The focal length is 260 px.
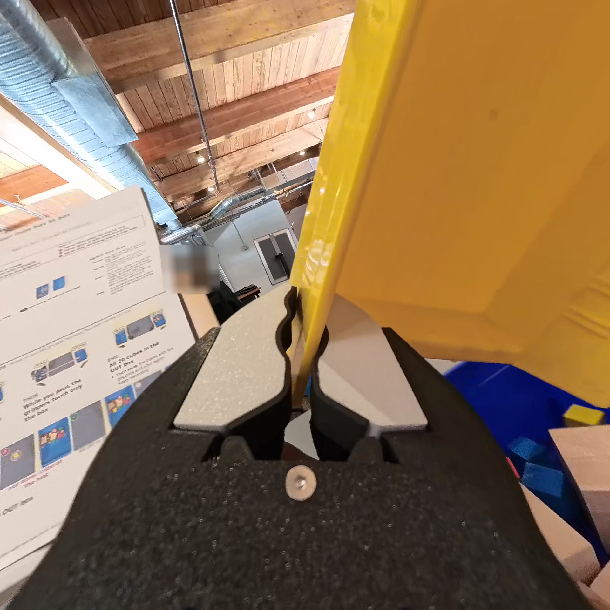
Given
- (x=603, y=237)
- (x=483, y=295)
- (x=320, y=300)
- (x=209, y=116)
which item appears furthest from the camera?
(x=209, y=116)

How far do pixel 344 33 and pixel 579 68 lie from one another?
4.766 meters

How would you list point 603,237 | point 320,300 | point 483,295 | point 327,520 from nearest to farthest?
point 327,520, point 320,300, point 603,237, point 483,295

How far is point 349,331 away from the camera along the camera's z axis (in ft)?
0.305

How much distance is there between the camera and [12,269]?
35.4 centimetres

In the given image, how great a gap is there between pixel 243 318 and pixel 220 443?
48 millimetres

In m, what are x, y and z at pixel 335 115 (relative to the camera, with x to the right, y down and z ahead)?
(0.011, -0.067, 0.091)

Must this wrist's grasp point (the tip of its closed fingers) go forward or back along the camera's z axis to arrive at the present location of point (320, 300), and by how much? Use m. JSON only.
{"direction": "back", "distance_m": 0.057}

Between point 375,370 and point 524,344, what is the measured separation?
192 millimetres

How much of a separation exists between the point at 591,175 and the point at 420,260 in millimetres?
115

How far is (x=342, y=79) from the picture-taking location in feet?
0.293

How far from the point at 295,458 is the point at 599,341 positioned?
0.281m

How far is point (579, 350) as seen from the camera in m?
0.173

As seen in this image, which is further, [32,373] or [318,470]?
[32,373]

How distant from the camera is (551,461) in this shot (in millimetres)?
210

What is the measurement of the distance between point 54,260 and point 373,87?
18.50 inches

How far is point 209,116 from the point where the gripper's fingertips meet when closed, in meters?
4.518

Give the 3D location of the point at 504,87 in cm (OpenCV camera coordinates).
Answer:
(11.0, -12.0, 14.1)

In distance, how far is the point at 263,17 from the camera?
2.488 meters

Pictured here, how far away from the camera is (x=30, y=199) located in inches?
125.62

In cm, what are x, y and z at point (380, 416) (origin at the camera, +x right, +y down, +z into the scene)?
(1.9, 2.8, 6.5)

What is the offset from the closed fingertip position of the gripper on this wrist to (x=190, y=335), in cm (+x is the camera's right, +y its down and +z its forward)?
(-13.3, 4.6, 15.5)

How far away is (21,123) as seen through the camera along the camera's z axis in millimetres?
1978

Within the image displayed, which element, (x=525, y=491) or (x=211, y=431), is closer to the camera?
(x=211, y=431)

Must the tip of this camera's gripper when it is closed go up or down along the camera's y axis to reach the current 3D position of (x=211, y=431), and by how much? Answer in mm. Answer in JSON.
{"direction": "down", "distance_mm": 40}

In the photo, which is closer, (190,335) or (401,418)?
(401,418)

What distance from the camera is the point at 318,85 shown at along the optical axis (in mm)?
3890
